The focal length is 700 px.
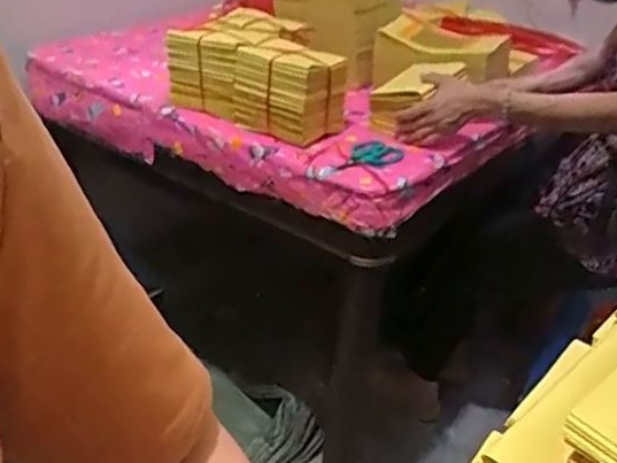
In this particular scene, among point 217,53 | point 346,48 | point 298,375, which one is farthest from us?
point 298,375

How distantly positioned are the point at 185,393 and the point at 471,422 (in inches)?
62.52

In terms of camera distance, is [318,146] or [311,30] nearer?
[318,146]

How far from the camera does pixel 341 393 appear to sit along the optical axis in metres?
1.961

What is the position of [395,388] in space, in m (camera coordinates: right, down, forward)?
(0.233, 0.420, 1.870)

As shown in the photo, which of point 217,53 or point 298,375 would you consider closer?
point 217,53

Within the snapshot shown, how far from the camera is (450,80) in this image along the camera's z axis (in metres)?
1.215

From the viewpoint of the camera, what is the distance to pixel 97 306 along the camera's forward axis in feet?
0.834

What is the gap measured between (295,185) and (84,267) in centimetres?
96.5

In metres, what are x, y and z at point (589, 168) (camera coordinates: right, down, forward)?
(0.570, -0.128, 1.423)

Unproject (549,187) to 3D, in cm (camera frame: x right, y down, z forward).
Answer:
(55.8, -10.1, 162.5)

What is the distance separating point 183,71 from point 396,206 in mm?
517

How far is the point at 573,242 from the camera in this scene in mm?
1441

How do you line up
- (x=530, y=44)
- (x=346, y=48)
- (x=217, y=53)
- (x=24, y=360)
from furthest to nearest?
1. (x=530, y=44)
2. (x=346, y=48)
3. (x=217, y=53)
4. (x=24, y=360)

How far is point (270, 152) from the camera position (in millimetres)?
1221

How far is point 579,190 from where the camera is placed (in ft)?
4.652

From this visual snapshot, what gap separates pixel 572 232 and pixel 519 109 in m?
0.369

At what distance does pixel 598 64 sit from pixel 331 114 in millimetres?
535

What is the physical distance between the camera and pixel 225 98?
130.0cm

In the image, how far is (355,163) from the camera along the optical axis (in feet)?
3.888

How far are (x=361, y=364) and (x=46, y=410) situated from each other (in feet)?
5.670

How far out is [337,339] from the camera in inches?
78.05

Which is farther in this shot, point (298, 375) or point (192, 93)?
point (298, 375)
